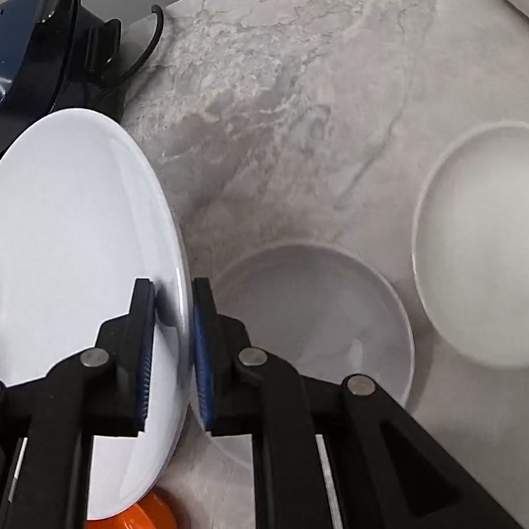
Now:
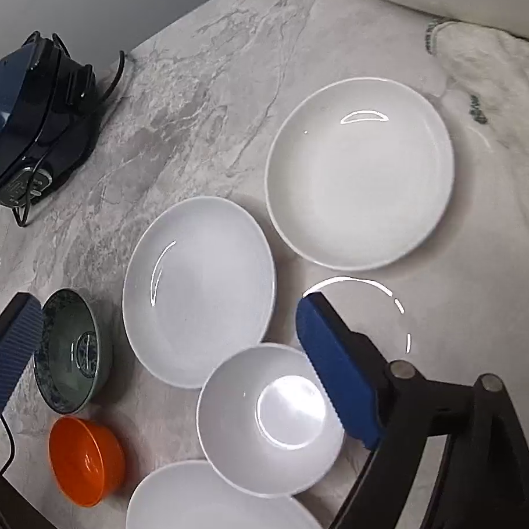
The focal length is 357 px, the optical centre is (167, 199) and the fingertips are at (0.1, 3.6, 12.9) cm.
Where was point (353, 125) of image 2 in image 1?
[521, 188]
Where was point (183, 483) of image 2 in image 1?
out of view
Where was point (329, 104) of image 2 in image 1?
[493, 153]
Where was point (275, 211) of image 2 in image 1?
[425, 285]
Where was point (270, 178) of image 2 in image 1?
[420, 238]
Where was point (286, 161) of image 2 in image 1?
[441, 219]
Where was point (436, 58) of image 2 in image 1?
out of view
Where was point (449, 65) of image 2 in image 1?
out of view
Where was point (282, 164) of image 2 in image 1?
[437, 222]
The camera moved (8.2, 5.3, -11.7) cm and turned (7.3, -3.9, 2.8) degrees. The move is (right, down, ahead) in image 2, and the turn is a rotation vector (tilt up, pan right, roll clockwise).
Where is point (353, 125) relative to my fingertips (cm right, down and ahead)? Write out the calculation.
In image 1: (521, 188)
Lens distortion: too large to triangulate
Estimated depth ≈ 26.5 cm
Right of the camera ≈ 15.5 cm
Down from the camera ≈ -6.2 cm
Offset = (right, down, depth) - fingertips = (15.5, -6.2, 26.5) - (0.1, 3.6, 12.9) = (15.4, -9.8, 13.6) cm
Between the fingers? no
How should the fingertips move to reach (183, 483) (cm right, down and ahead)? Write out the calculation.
In image 1: out of view, so can't triangulate
Estimated depth ≈ 25.0 cm
Right of the camera ≈ 1.5 cm
Down from the camera ≈ 26.1 cm
Offset = (right, down, depth) - fingertips = (1.5, 26.1, 25.0) - (0.1, 3.6, 12.9) = (1.4, 22.5, 12.1) cm
Between the fingers? no
